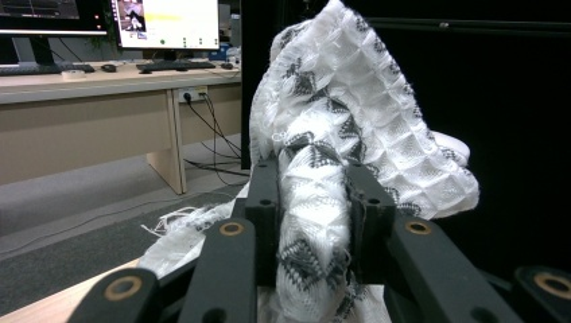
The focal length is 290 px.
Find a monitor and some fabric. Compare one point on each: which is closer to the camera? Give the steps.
Monitor: pixel (171, 28), depth ≈ 173.3 cm
Fabric: pixel (336, 116), depth ≈ 11.6 cm
Comparison: 11.6 < 173.3
Closer: fabric
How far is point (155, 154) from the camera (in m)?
1.971
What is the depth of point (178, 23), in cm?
173.5
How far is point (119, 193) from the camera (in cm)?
182.7
